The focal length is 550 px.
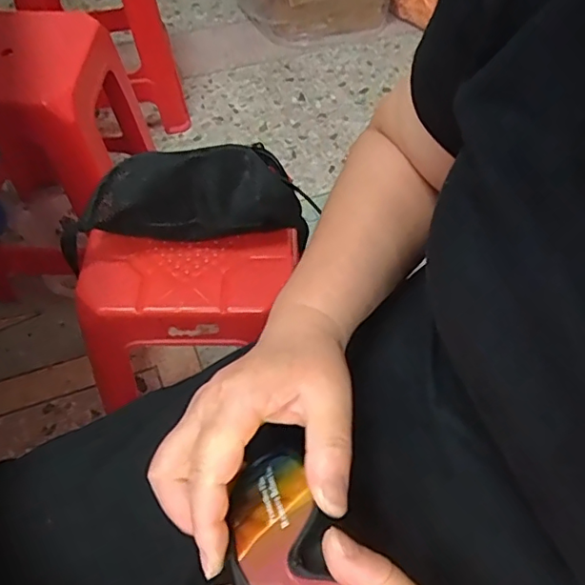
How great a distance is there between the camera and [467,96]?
23.7cm

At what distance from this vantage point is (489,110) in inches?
8.92

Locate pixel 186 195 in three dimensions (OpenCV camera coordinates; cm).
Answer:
(-12.5, -11.4, 64.7)

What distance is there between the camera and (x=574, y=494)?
181 mm

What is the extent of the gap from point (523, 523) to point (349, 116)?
138.0 cm

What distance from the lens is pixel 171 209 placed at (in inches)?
25.58

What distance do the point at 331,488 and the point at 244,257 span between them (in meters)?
0.468

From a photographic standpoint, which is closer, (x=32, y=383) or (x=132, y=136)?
(x=32, y=383)

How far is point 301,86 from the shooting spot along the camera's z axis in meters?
1.601

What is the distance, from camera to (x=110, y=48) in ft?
3.314

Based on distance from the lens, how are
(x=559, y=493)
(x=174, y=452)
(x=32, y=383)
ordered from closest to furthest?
(x=559, y=493), (x=174, y=452), (x=32, y=383)

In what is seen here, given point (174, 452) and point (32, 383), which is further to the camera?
point (32, 383)

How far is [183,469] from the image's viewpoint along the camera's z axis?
0.903 feet

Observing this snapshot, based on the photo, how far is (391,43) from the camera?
1746 mm

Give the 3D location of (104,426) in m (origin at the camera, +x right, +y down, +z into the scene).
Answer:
(-0.147, 0.104, 0.428)

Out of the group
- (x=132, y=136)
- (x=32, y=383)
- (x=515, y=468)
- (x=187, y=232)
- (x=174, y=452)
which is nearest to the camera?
(x=515, y=468)

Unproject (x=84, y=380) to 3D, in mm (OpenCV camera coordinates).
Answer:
(-397, 168, 1047)

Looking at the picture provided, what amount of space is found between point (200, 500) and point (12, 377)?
94.1 centimetres

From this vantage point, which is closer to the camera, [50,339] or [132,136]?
[50,339]

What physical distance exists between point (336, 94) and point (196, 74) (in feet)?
1.345

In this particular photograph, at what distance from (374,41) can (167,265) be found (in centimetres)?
137.0

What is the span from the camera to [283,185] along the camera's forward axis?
68.0 centimetres

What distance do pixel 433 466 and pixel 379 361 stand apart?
0.229 feet
